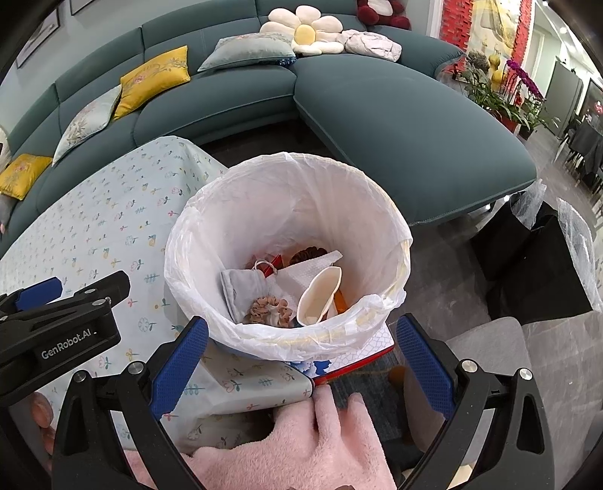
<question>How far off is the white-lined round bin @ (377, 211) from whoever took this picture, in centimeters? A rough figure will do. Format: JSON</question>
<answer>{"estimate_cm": 27}</answer>
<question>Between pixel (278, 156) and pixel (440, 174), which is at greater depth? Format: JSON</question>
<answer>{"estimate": "pixel (440, 174)"}</answer>
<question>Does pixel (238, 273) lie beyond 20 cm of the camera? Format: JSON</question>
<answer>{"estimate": true}</answer>
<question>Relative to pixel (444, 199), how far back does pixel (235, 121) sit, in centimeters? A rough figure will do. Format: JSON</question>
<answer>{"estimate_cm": 40}</answer>
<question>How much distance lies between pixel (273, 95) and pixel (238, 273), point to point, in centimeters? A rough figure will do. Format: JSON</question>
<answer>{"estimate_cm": 80}</answer>
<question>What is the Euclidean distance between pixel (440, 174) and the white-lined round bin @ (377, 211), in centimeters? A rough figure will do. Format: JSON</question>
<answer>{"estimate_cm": 27}</answer>
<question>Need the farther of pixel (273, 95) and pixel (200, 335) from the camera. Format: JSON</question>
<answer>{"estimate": "pixel (273, 95)"}</answer>
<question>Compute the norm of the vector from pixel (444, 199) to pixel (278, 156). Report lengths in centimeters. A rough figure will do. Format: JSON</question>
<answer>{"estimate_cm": 36}</answer>
